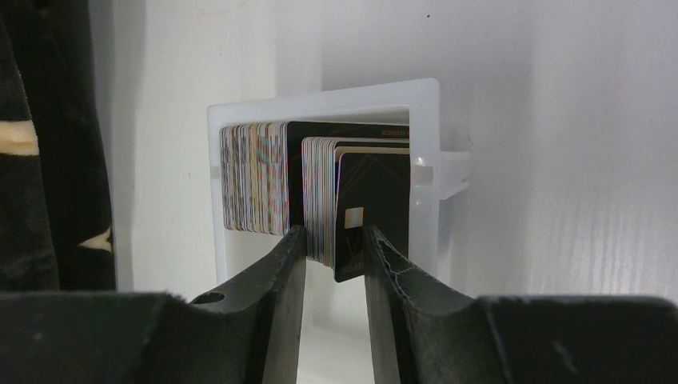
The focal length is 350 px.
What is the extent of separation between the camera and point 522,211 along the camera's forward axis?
181mm

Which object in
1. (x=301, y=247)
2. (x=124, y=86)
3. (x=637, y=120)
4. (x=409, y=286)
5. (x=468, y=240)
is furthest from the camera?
(x=124, y=86)

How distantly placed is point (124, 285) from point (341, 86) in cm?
33.9

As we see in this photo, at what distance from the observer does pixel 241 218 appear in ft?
0.54

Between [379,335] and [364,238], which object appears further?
[364,238]

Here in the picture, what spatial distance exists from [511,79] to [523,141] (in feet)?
0.11

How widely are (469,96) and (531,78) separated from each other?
0.098 feet

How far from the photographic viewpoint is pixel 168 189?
329 millimetres

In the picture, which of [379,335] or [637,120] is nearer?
[379,335]

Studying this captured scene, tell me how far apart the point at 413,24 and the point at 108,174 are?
0.35 m

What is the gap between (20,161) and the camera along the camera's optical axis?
0.28 metres

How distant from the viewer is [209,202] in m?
0.30

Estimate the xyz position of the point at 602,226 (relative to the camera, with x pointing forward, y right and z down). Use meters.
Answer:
(0.165, 0.128, 0.016)

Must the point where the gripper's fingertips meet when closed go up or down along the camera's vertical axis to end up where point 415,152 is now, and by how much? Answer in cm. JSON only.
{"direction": "up", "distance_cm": 3.3}

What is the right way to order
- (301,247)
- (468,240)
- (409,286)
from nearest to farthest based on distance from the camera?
(409,286), (301,247), (468,240)

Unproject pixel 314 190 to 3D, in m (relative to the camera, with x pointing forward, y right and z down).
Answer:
(0.143, -0.009, -0.001)

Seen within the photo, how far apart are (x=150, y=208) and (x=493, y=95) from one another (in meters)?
0.32

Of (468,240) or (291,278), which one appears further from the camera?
(468,240)

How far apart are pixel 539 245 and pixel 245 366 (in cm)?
17.0

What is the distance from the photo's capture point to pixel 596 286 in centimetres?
16.9

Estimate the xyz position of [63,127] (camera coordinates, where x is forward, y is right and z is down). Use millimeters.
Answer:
(332, -266, -64)

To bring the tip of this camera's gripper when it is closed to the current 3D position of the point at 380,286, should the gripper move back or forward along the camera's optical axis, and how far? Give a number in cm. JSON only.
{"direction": "back", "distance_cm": 6.2}

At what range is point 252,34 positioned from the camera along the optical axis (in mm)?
258

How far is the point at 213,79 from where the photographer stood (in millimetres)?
284

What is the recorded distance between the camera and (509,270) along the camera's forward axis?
18.7cm

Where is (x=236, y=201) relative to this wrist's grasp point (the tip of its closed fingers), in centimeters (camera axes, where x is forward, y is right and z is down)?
(1.6, -4.7, -1.3)

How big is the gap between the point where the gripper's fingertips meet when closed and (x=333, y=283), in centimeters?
10.8
